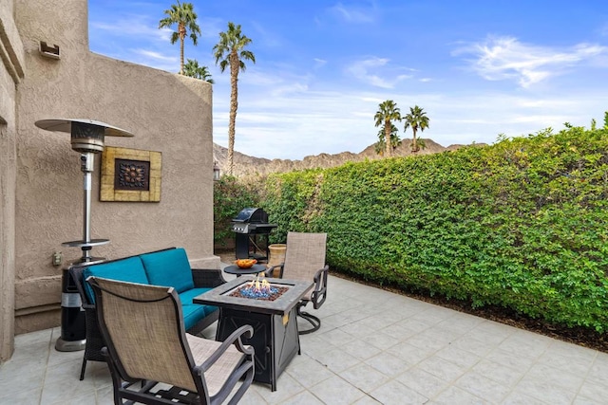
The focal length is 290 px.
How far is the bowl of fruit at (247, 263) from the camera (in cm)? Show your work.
Edge pixels: (234, 263), (257, 262)
True size ≈ 35.3 cm
Size in the image = sqrt((257 - 234)^2 + (263 - 262)^2) = 23 px
Distance = focal length * true size / size in the image = 290 * 35.3 / 23 = 445.1 cm
